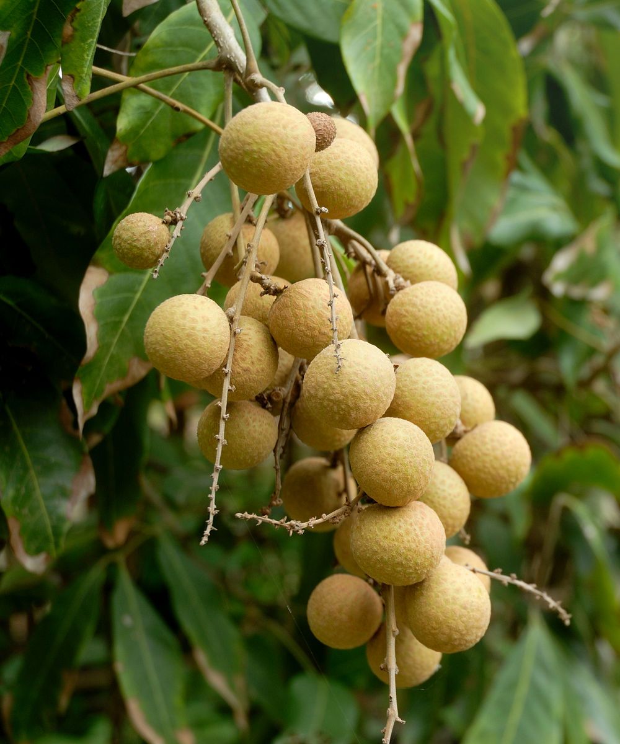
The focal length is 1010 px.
I need the actual distance from the single longan fruit at (448,609) to the tan fruit at (397,542), not the on-screen one. 24 millimeters
Please tell me the depth of the green leaf at (139,286) as seen from the camera. 324 millimeters
Find the depth of the single longan fruit at (448,609). 260 millimeters
Distance of the small longan fruit at (266,147) relative to the cluster of longan fruit at (341,392)? 64 millimeters
What's the distance to the cluster of longan fruit at (341,392) from the camera position? 251 millimeters
What depth would a depth sensor at the camera report for the twig at (227,367)? 256 millimeters
Depth to the tan fruit at (397,542), please. 253 millimeters
